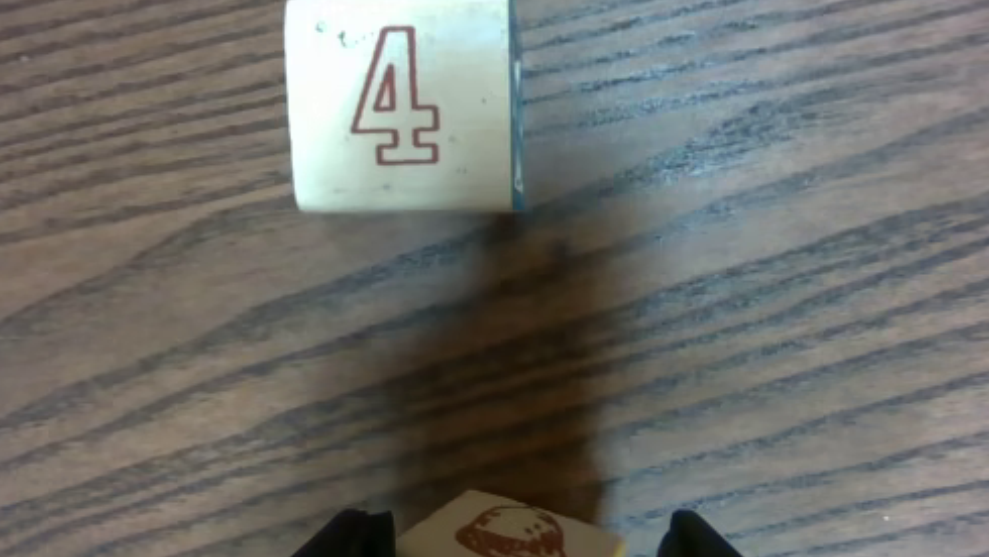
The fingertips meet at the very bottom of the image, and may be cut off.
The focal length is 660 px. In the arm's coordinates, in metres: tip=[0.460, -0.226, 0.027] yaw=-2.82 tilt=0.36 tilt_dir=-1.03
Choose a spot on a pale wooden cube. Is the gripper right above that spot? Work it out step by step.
Pale wooden cube: at (404, 71)
Where the gripper would land: (496, 548)
Error right in the picture ~ -0.013 m
Error up in the picture ~ 0.066 m
Picture right, in the arm's axes = (cos(yaw), sin(yaw)) = (cos(-2.82), sin(-2.82)) = (-0.949, -0.316)
Picture up, in the arm's axes = (-sin(yaw), cos(yaw)) = (0.316, -0.949)
Move = error right * picture right + error up * picture up = -0.013 * (-0.949, -0.316) + 0.066 * (0.316, -0.949) = (0.033, -0.059) m
Target = tip + move = (0.460, -0.226) + (0.033, -0.059) = (0.493, -0.285) m
Length of the move = sqrt(0.033**2 + (-0.059)**2) = 0.068 m
Lined up (within 0.02 m)? 0.068 >= 0.02, so no
